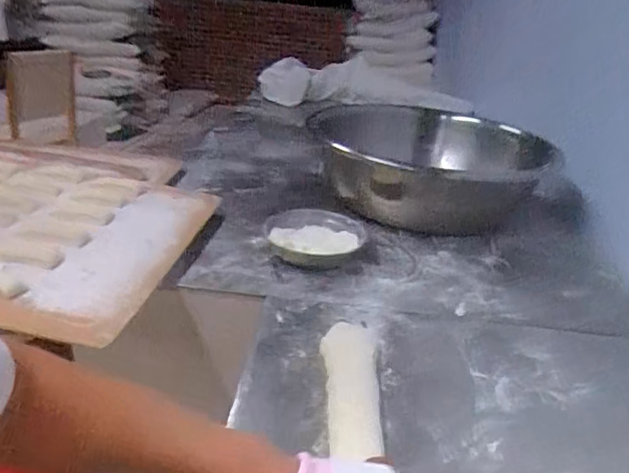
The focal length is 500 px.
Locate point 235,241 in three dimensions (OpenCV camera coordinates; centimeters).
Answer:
(-18.3, 1.2, 115.0)

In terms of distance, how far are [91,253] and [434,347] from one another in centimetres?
67.2

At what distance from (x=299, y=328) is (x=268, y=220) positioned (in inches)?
17.09

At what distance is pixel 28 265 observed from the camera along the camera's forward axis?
918 millimetres

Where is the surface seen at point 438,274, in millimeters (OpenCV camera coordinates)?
(272, 83, 1093)

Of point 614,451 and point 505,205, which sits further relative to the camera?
point 505,205

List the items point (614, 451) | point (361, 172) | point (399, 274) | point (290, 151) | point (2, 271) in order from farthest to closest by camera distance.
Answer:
point (290, 151)
point (361, 172)
point (399, 274)
point (2, 271)
point (614, 451)

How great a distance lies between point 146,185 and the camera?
4.236ft

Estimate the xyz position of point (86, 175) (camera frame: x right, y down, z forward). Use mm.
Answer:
(-610, -163, 1335)

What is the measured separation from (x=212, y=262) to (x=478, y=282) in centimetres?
57.6

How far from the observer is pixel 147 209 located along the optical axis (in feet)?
3.706

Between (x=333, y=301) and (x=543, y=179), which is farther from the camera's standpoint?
(x=543, y=179)

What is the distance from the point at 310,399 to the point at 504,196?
74.3 cm

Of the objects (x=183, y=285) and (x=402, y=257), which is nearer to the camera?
(x=183, y=285)

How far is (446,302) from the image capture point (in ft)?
3.298

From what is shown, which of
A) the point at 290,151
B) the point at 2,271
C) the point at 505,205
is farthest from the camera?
the point at 290,151

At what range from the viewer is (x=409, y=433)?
70.4cm

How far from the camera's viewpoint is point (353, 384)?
29.50 inches

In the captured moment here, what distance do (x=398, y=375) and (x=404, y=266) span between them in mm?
347

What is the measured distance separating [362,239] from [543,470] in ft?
1.835

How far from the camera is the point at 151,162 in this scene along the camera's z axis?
60.37 inches

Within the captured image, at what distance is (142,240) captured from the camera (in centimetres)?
103.5

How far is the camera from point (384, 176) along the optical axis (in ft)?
4.138
